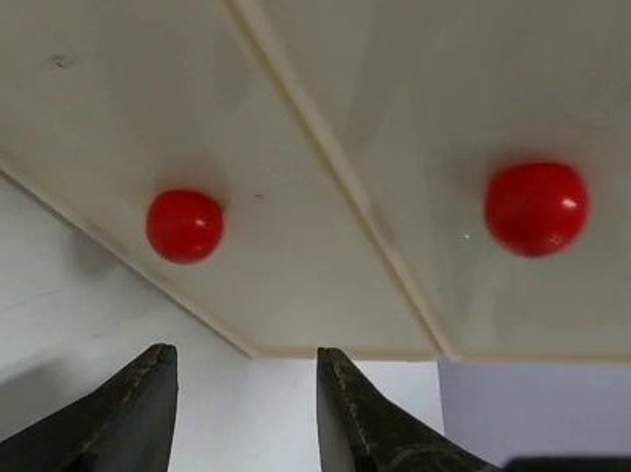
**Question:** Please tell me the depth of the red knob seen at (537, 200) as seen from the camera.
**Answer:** Approximately 11.4 centimetres.

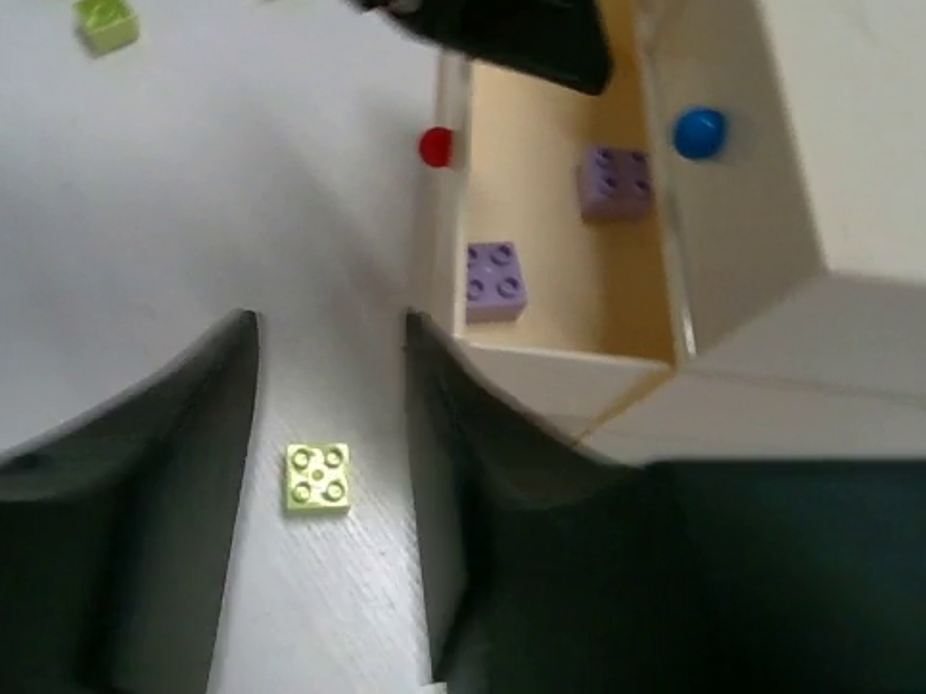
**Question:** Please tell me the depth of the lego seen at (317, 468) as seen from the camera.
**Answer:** Approximately 37.3 centimetres.

